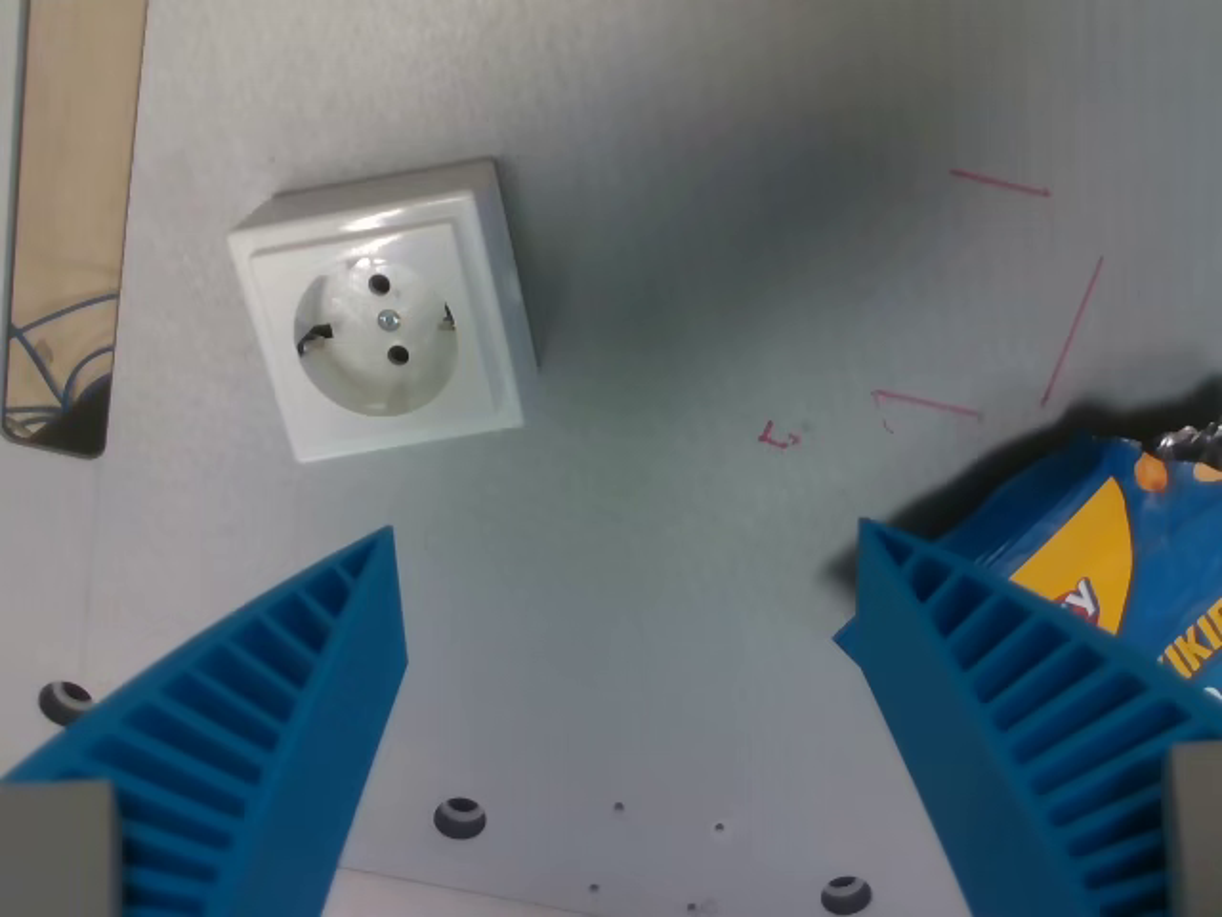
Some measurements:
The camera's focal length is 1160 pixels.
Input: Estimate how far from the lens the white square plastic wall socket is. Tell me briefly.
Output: 11.4 inches or so.
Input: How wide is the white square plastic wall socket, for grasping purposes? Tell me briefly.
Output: Roughly 2.6 inches.
